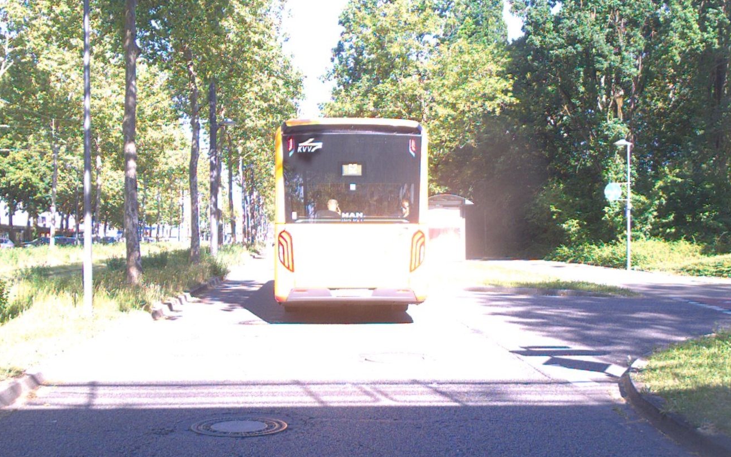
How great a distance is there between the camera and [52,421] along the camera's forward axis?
24.3 ft

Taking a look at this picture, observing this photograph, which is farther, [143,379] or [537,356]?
[537,356]

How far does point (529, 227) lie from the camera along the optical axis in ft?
167

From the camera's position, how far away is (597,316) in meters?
16.0

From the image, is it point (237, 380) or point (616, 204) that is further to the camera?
point (616, 204)

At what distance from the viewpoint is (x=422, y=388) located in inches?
355

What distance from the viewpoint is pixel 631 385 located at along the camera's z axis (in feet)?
29.8

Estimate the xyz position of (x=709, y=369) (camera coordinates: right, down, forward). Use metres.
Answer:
(3.31, 1.29, 8.81)

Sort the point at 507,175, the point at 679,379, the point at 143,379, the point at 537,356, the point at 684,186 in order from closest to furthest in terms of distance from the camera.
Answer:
the point at 679,379
the point at 143,379
the point at 537,356
the point at 684,186
the point at 507,175

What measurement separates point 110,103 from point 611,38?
105 feet

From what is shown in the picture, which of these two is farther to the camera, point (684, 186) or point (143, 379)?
point (684, 186)

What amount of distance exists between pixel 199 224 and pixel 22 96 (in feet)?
93.3

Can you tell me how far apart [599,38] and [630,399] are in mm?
28771

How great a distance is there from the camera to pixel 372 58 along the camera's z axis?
46447 millimetres

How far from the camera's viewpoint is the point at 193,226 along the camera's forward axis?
32476 millimetres

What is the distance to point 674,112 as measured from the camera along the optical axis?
1844 inches

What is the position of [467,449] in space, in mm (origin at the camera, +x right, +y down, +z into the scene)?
(733, 1516, 6529)

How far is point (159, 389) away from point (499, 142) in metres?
41.7

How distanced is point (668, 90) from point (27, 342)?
44.6m

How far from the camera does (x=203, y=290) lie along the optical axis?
2354 cm

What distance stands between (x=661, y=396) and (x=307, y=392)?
3227 mm

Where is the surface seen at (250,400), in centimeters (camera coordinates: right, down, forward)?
(-106, 151, 831)

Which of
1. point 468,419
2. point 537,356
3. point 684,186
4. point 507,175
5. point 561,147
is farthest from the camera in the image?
point 507,175
